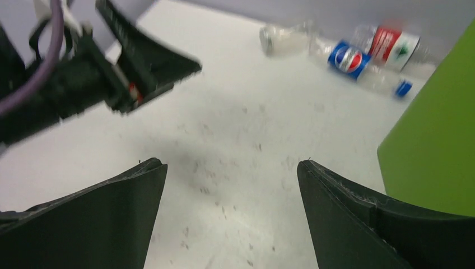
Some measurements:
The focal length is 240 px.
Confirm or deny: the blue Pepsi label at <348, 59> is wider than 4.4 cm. Yep
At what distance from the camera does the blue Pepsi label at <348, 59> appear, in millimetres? Close to 515 mm.
